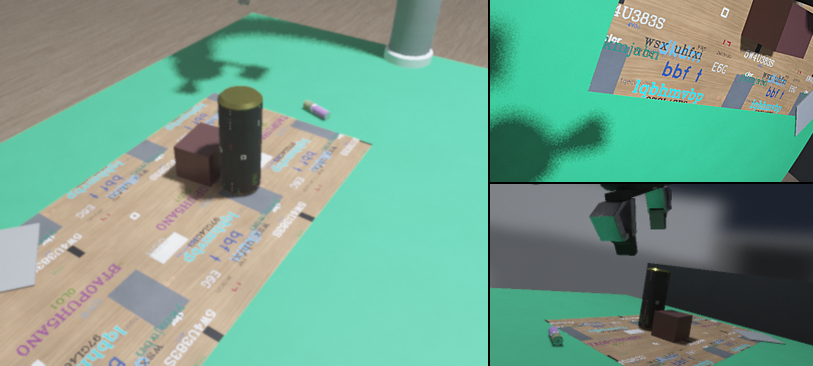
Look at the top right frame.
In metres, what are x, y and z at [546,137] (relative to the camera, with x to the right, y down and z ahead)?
(-0.092, 0.041, 0.241)

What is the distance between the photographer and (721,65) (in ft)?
1.026

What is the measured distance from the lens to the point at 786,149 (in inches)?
21.39

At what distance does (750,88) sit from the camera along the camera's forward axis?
0.364m

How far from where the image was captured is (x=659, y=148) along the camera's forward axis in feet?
1.069

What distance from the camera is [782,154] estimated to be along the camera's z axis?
543mm

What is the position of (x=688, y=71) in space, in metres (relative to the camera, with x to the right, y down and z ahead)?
(0.037, -0.019, 0.291)

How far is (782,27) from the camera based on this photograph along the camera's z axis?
262 millimetres

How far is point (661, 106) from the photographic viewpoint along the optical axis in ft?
0.970

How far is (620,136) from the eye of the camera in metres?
0.286

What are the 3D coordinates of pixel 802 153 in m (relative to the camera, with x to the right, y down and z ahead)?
(0.425, 0.173, 0.724)

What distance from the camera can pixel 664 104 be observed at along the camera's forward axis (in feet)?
0.970
